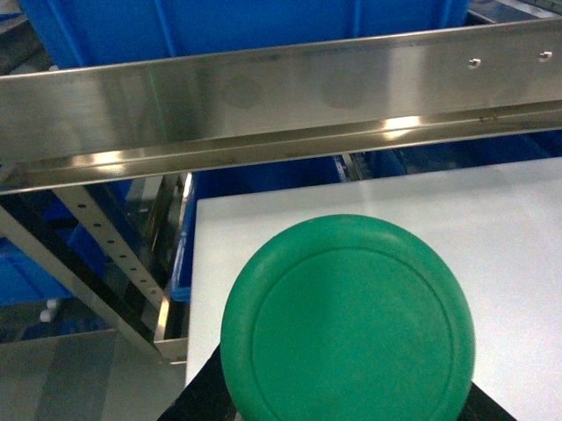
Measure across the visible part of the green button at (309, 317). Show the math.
Real span ≈ 4.6 cm
Edge pixels: (222, 317), (471, 317)
Span in the image = 471 − 222 = 249 px
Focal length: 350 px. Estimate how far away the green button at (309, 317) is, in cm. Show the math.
Distance = focal length × real span ÷ span in the image = 350 × 4.6 ÷ 249 = 6.5 cm
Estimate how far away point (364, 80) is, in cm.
26.1
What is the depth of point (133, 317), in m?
0.85
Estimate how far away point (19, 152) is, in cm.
28.3
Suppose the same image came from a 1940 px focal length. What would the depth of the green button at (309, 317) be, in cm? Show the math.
Distance = focal length × real span ÷ span in the image = 1940 × 4.6 ÷ 249 = 35.8 cm
